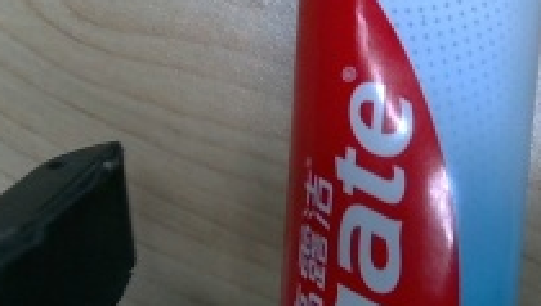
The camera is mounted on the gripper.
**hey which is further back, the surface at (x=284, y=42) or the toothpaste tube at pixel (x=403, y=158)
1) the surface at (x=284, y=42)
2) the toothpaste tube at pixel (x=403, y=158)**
1) the surface at (x=284, y=42)

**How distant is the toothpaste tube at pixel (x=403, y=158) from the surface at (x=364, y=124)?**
8 millimeters

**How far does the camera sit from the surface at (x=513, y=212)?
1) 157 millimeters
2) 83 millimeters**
2) 83 millimeters

